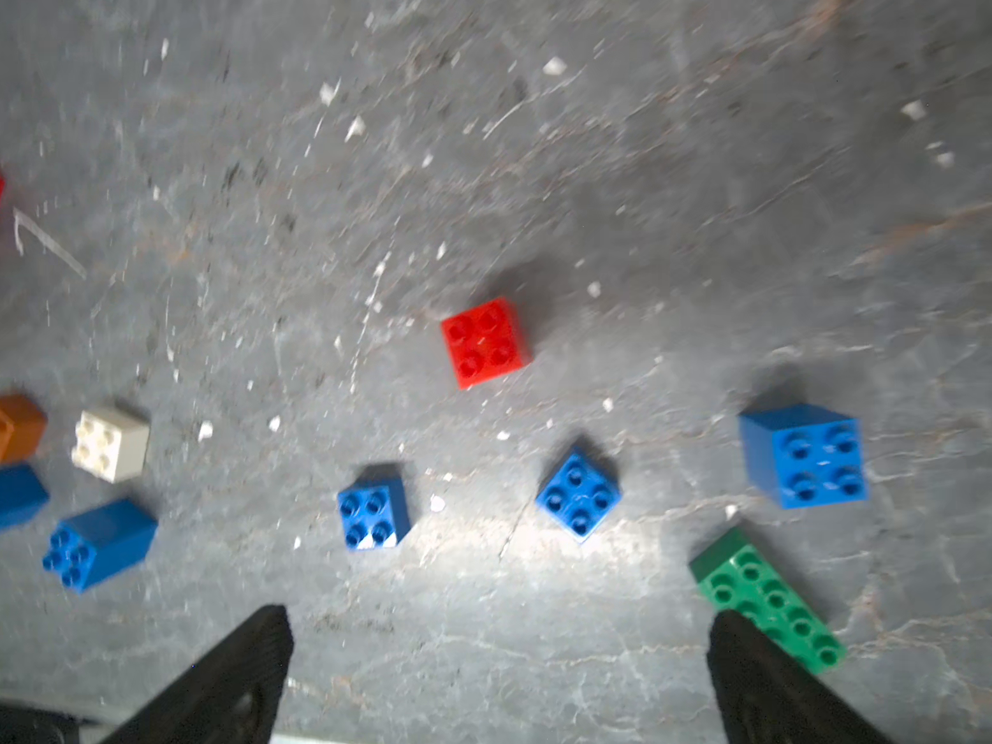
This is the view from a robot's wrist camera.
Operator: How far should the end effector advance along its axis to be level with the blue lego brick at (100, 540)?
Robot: 12.8 cm
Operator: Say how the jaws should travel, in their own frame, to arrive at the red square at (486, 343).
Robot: Left by 1.0 cm, up by 1.5 cm and forward by 12.2 cm
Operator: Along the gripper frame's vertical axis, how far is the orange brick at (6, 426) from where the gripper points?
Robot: Down by 6.5 cm
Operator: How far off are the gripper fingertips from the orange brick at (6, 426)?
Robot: 38.8 cm
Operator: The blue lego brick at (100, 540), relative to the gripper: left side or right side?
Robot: Left
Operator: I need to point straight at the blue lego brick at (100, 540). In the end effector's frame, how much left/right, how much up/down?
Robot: Left by 24.7 cm and down by 10.8 cm
